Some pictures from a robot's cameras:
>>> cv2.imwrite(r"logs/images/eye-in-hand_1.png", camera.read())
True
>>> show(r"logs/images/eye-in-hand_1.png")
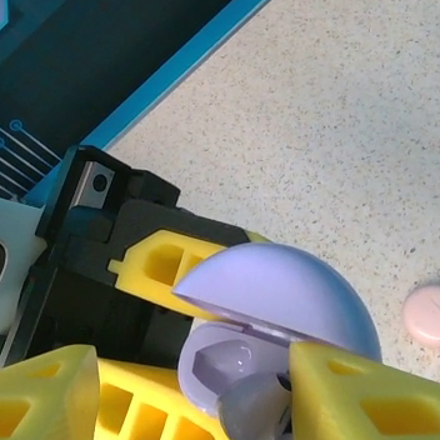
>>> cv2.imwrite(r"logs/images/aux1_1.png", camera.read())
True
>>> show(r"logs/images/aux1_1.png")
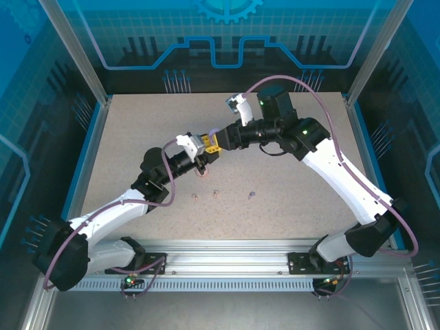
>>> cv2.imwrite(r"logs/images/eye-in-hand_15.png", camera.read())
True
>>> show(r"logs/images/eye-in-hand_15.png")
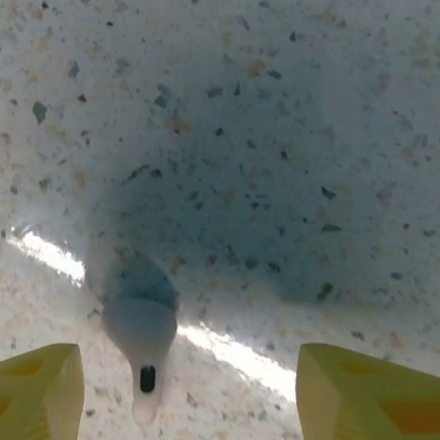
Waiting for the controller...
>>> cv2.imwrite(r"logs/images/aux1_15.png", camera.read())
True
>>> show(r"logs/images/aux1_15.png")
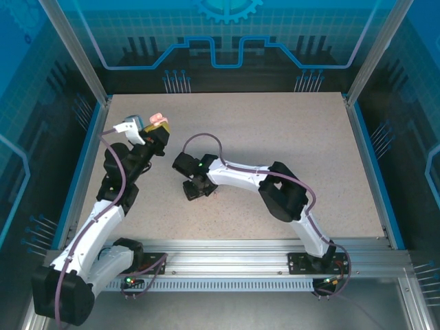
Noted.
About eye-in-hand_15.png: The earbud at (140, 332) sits 1.7 centimetres from the gripper's fingertips.
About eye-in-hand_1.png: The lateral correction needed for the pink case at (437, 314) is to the right.
